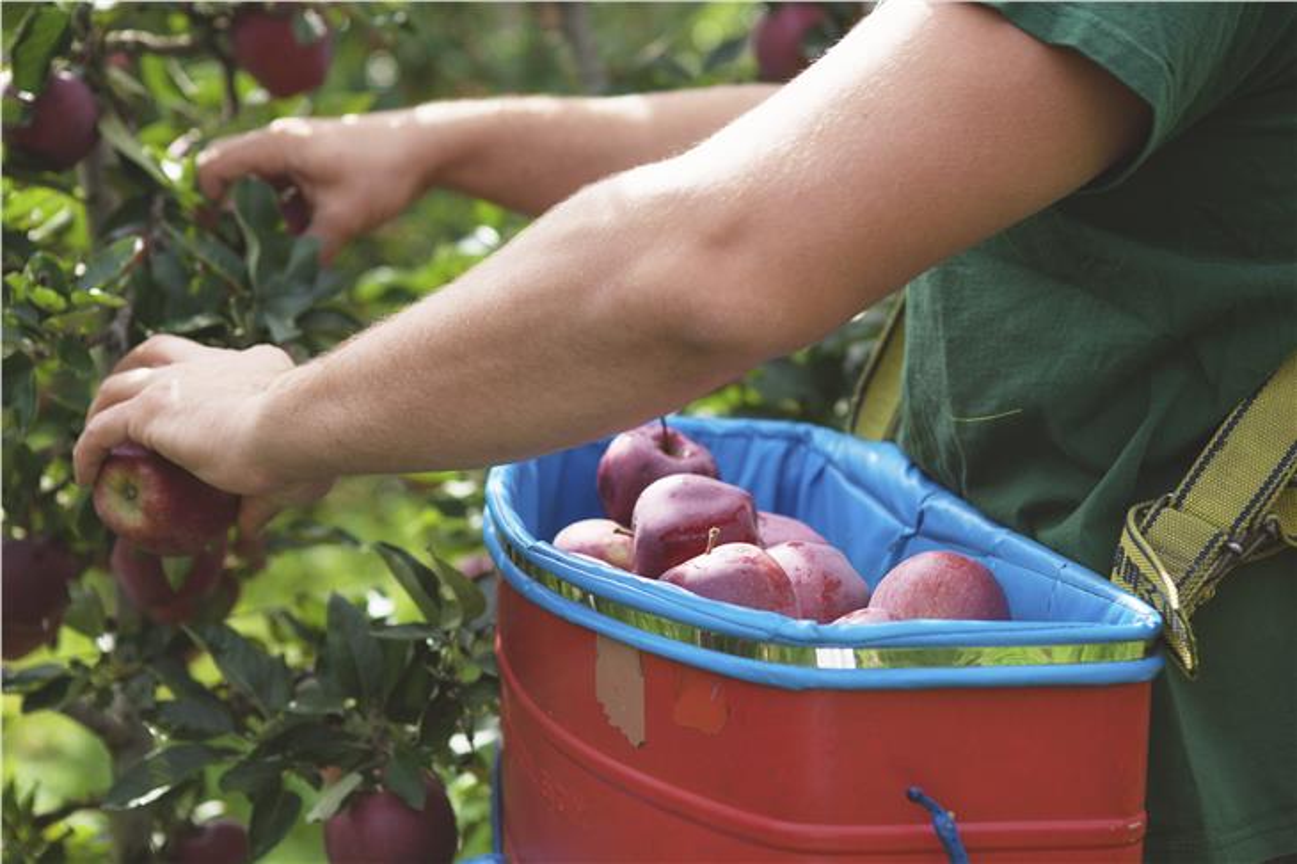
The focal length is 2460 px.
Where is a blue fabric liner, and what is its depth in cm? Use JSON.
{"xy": [853, 525], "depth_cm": 151.8}
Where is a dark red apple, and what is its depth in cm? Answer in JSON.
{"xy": [160, 504], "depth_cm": 151.0}
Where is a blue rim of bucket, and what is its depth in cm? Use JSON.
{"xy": [819, 642], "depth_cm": 115.2}
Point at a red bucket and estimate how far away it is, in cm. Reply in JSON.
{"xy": [812, 694], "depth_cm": 115.6}
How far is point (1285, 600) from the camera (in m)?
1.332
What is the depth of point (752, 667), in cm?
116.1
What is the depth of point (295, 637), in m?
1.904
